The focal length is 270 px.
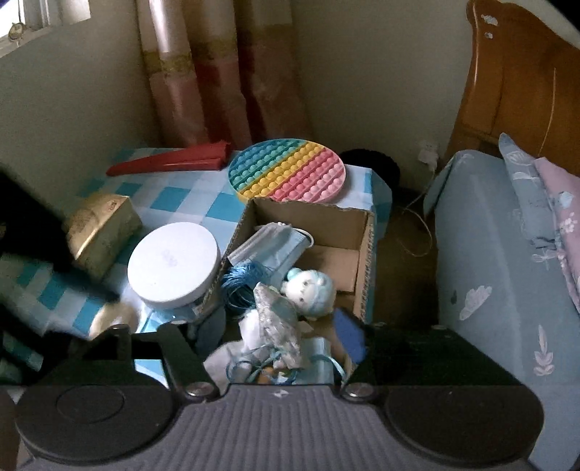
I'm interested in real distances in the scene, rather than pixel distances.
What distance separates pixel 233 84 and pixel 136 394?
0.660 meters

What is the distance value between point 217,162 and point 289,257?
0.260 m

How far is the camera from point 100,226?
0.291 meters

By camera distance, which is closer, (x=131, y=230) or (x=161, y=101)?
(x=131, y=230)

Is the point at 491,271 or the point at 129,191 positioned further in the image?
the point at 491,271

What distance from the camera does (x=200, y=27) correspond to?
41.3 centimetres

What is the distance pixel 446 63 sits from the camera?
662mm

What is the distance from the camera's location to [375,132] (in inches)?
39.30

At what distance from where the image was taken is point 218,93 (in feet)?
1.796

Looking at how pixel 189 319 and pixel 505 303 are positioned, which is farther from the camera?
pixel 505 303

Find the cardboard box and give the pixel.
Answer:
(362, 232)

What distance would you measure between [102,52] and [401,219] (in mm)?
1180

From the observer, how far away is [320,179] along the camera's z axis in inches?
16.09

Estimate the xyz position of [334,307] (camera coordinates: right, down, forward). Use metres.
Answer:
(0.054, 0.061, 0.274)

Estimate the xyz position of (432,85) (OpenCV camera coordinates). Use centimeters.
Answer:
(55.5, -60.1, 75.1)

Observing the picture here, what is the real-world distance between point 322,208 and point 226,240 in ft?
0.448

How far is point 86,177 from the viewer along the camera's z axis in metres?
0.452

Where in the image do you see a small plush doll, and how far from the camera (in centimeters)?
(311,292), 24.0 centimeters

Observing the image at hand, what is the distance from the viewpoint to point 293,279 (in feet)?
0.836
